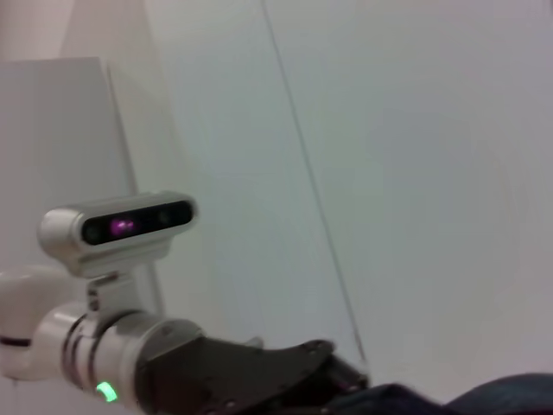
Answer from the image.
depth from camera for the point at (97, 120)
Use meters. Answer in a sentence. Relative to the camera, the point at (97, 120) sits at a depth of 1.379m.
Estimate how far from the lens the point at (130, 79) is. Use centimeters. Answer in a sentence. The point at (130, 79) lies at roughly 125.4cm from the camera.
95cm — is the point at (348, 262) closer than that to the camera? Yes.
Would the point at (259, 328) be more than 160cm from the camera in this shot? No.
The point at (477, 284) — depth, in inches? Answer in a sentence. The depth of the point at (477, 284) is 21.8in.
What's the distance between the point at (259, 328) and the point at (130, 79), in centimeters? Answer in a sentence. The straight-line distance between the point at (259, 328) and the point at (130, 79) is 68.8cm.
